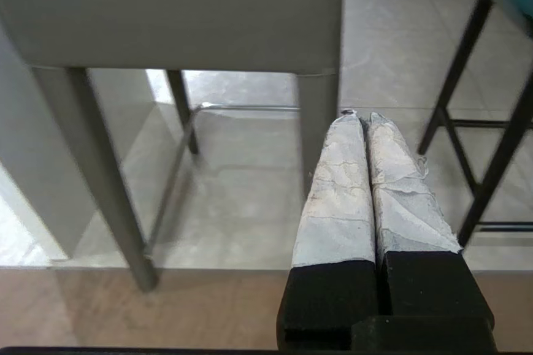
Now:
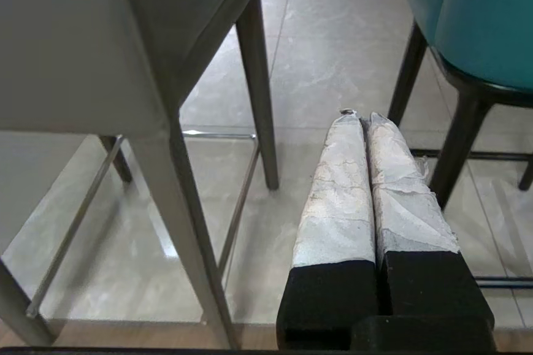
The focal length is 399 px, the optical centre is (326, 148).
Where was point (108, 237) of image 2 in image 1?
[187, 201]
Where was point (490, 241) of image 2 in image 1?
[531, 201]
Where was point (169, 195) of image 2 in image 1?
[316, 127]
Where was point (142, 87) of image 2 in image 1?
[327, 27]
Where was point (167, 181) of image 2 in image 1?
[318, 113]
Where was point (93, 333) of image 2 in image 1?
[190, 280]
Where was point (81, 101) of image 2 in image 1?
[274, 40]
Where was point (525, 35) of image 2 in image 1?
out of view
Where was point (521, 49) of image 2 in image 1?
out of view
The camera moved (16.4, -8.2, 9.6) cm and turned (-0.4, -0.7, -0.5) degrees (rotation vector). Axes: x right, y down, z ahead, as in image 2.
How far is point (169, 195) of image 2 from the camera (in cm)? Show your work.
In image 1: (316, 127)
Lens distortion: small
Without the rotation = (316, 127) rotated by (0.4, 0.7, 0.5) degrees = (321, 124)
Parallax in x = 321 - 169 = 152 px
Pixels from centre = 321 - 326 = -5 px
Depth = (focal length * move right - pixels from centre * move ahead) / parallax = (399 * 16.4 - (-5) * 9.6) / 152 = (6543.6 - (-48)) / 152 = 6591.6 / 152 = 43.4 cm
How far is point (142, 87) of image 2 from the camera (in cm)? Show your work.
In image 1: (327, 27)
Lens distortion: small
Without the rotation = (327, 27) rotated by (0.4, 0.7, 0.5) degrees = (333, 24)
Parallax in x = 333 - 142 = 191 px
Pixels from centre = 333 - 326 = 7 px
Depth = (focal length * move right - pixels from centre * move ahead) / parallax = (399 * 16.4 - 7 * 9.6) / 191 = (6543.6 - 67.2) / 191 = 6476.4 / 191 = 33.9 cm
